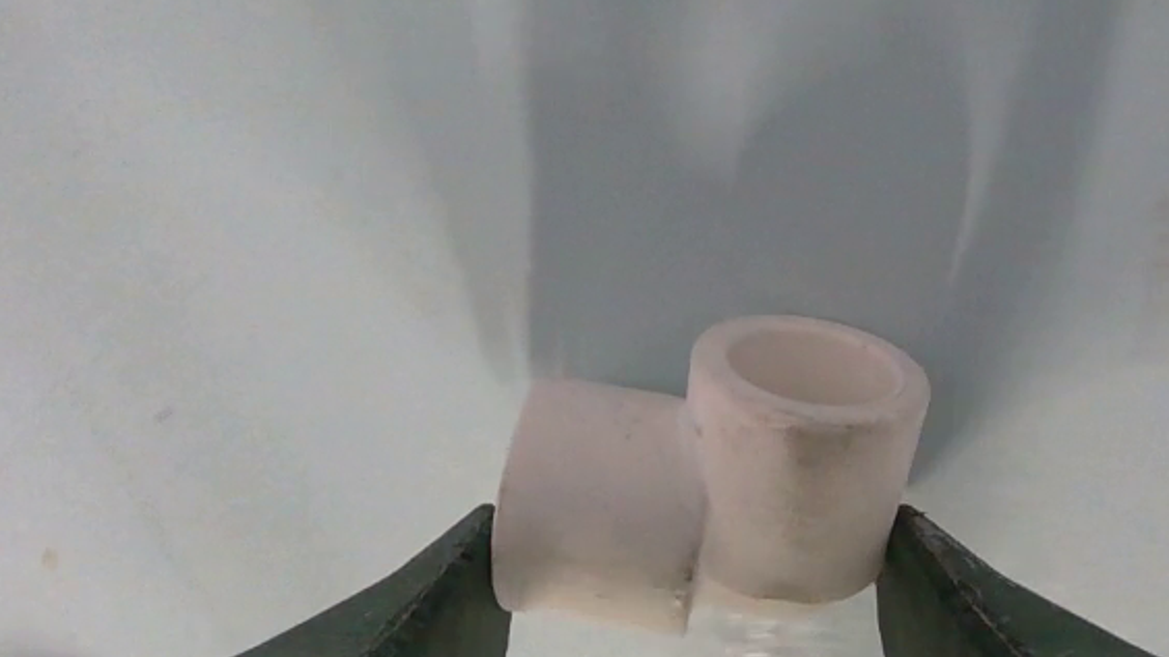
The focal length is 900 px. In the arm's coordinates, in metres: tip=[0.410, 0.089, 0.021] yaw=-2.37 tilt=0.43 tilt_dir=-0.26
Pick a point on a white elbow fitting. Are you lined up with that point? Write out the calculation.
White elbow fitting: at (670, 496)
Spot straight below the gripper: (694, 522)
Error right in the picture ≈ 0.002 m
Error up in the picture ≈ 0.019 m
Picture right, in the arm's axes = (cos(yaw), sin(yaw)) = (cos(-2.37), sin(-2.37)) = (-0.717, -0.697)
Picture up, in the arm's axes = (-sin(yaw), cos(yaw)) = (0.697, -0.717)
Move = error right × picture right + error up × picture up = 0.002 × (-0.717, -0.697) + 0.019 × (0.697, -0.717) = (0.012, -0.015) m
Goal = tip + move = (0.410, 0.089) + (0.012, -0.015) = (0.422, 0.074) m
Length of the move = √(0.012² + (-0.015)²) = 0.019 m
Lined up (within 0.02 m)? 0.019 < 0.02, so yes
